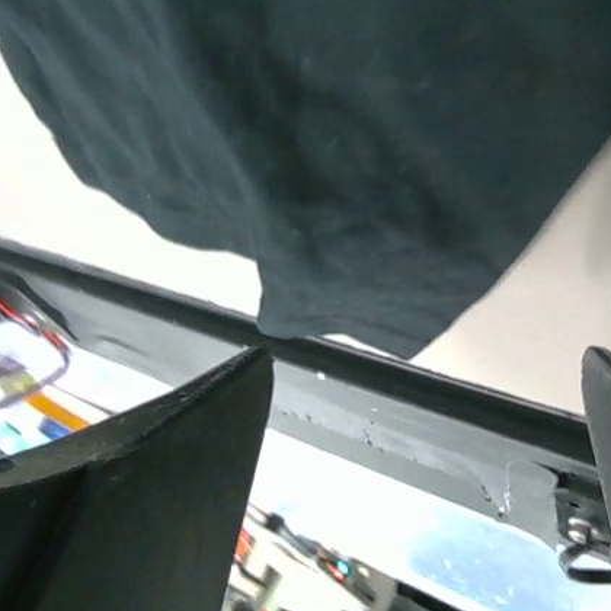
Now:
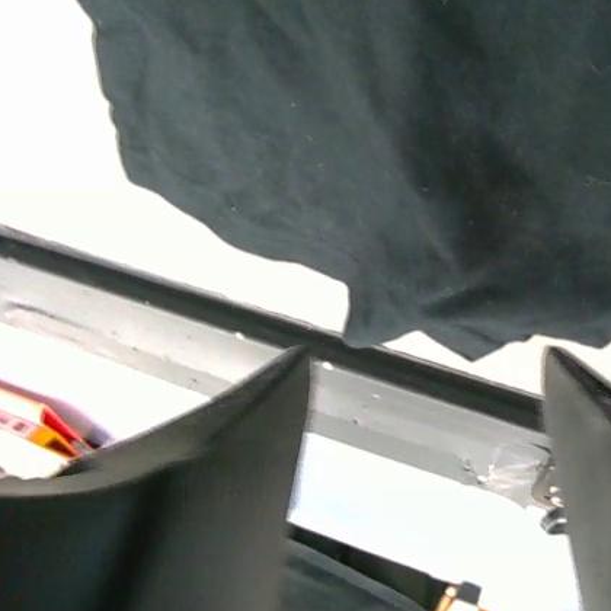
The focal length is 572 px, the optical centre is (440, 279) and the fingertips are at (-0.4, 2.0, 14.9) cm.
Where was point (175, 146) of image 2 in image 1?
[92, 138]
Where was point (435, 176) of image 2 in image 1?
[231, 112]
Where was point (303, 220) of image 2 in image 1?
[201, 198]
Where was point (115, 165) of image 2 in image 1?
[66, 168]
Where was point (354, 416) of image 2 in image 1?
[366, 436]
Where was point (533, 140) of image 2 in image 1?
[313, 49]
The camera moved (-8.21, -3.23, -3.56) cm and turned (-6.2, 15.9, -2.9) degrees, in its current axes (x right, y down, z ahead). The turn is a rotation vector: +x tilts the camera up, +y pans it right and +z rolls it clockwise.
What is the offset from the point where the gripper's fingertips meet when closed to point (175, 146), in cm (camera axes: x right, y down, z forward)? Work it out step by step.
Match in image 1: (92, 138)
Lens distortion: small
Corrected for the turn = (92, 138) rotated by (6.2, -15.9, 2.9) degrees = (-189, -5)
Shift in x = -189 - 175 = -364 px
Pixels from centre = -189 - 440 = -629 px
Depth = (focal length × move right - pixels from centre × move ahead) / shift = (572 × (-8.21) - (-629) × (-3.56)) / (-364) = (-4696.12 - 2239.24) / (-364) = -6935.36 / (-364) = 19.1 cm
Right of the camera = (x - centre x) × depth / focal length = (175 - 440) × 19.1 / 572 = -8.8 cm
Down from the camera = (y - centre y) × depth / focal length = (146 - 279) × 19.1 / 572 = -4.4 cm
From the fingertips = (right, down, depth) - fingertips = (-8.8, -4.4, 19.1) - (-0.4, 2.0, 14.9) = (-8.4, -6.4, 4.2) cm
Between the fingers? no
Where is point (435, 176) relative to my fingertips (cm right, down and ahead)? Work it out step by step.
Match in image 1: (231, 112)
Lens distortion: small
Corrected for the turn = (231, 112) rotated by (6.2, -15.9, 2.9) degrees = (23, -9)
Shift in x = 23 - 435 = -412 px
Pixels from centre = 23 - 440 = -417 px
Depth = (focal length × move right - pixels from centre × move ahead) / shift = (572 × (-8.21) - (-417) × (-3.56)) / (-412) = (-4696.12 - 1484.52) / (-412) = -6180.64 / (-412) = 15.0 cm
Right of the camera = (x - centre x) × depth / focal length = (435 - 440) × 15.0 / 572 = -0.1 cm
Down from the camera = (y - centre y) × depth / focal length = (176 - 279) × 15.0 / 572 = -2.7 cm
From the fingertips = (right, down, depth) - fingertips = (-0.1, -2.7, 15.0) - (-0.4, 2.0, 14.9) = (0.3, -4.7, 0.1) cm
Between the fingers? no
